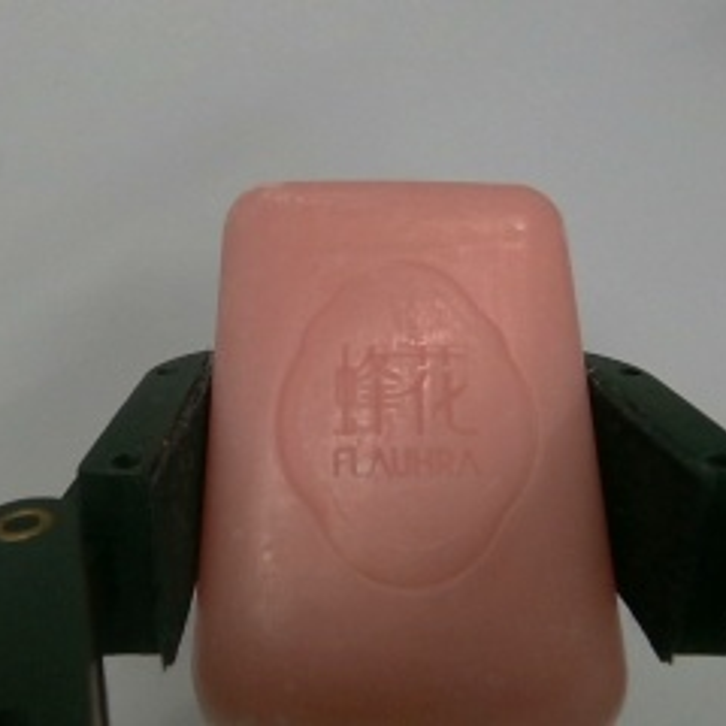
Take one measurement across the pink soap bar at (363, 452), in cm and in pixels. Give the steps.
True span ≈ 4.9 cm
Edge pixels: (209, 451), (593, 455)
Span in the image = sqrt((593 - 209)^2 + (455 - 451)^2) = 384 px
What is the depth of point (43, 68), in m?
0.20
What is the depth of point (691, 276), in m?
0.19
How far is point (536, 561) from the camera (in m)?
0.08
